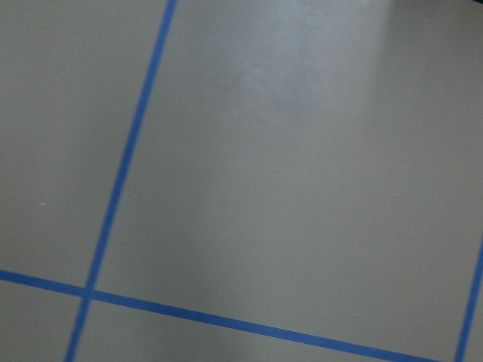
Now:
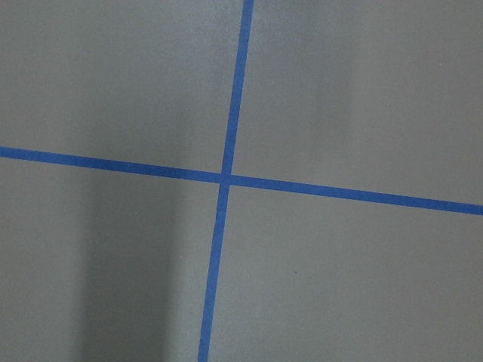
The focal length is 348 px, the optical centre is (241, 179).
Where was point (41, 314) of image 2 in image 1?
out of view
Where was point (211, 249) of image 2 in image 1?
out of view
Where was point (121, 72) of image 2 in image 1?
[351, 258]
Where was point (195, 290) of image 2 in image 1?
out of view
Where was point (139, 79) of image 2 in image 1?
[367, 266]
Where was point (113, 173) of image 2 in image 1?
[336, 351]
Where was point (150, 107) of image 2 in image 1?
[374, 292]
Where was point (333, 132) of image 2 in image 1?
out of view
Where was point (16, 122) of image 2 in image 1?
[253, 297]
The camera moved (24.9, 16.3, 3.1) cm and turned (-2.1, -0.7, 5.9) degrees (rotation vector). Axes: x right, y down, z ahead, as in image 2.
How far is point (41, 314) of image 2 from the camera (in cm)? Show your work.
Same point in image 1: out of view, so can't triangulate
Depth by eye ≈ 34.0 cm
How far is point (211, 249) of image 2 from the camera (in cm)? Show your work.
Same point in image 1: out of view, so can't triangulate
Depth by eye ≈ 34.8 cm
